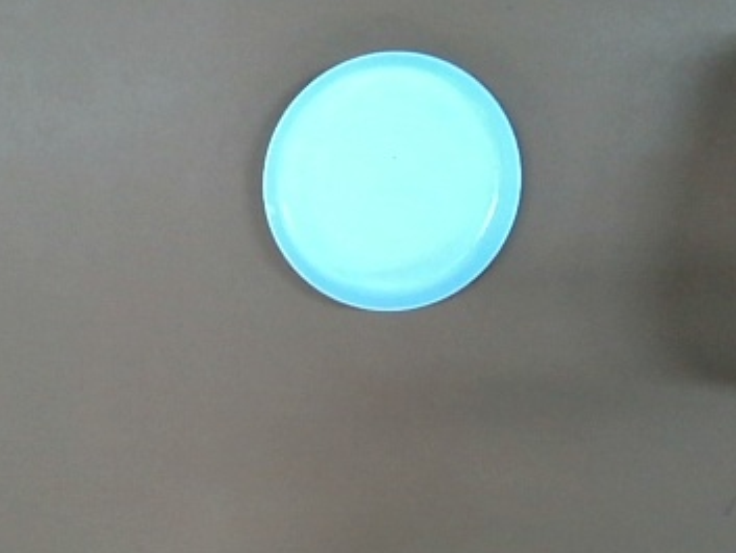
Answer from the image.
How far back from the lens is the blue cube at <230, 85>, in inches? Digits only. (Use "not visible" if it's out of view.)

not visible

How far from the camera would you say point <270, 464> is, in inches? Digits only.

25.1

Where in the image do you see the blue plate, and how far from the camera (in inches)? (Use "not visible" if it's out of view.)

<393, 182>, 24.0in

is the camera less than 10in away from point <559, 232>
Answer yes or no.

no

